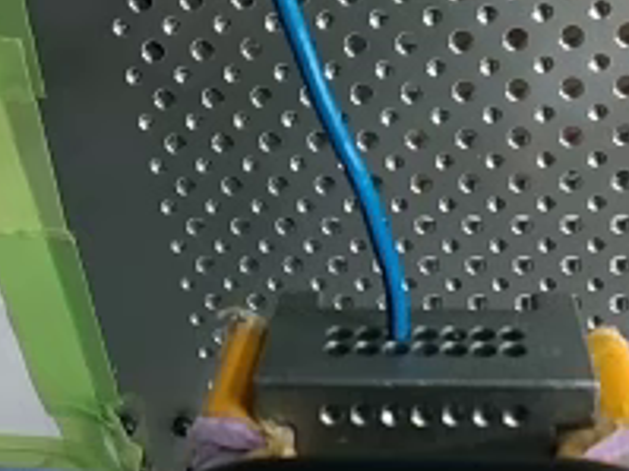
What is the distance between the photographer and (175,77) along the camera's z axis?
14.96 inches

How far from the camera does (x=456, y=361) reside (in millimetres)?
115

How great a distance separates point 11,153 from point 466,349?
33.6 cm

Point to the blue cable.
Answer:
(327,109)

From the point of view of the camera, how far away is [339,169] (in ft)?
1.266

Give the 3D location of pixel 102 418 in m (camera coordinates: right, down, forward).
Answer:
(-0.105, 0.091, 0.492)

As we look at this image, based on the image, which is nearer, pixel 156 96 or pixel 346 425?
pixel 346 425

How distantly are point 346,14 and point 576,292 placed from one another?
152 mm

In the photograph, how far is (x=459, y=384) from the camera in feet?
0.365

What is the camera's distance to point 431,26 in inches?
13.58

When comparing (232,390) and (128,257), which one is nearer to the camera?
(232,390)

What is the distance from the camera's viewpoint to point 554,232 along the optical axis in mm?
380

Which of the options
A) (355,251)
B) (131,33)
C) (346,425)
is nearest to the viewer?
(346,425)

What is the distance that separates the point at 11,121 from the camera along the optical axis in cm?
40.7

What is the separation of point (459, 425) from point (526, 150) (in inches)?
10.36

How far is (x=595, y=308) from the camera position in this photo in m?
0.397

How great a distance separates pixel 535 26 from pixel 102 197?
7.79 inches

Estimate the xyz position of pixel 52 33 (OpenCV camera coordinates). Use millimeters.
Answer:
(-101, -78, 381)

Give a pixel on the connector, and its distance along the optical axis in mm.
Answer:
(421, 390), 112 mm
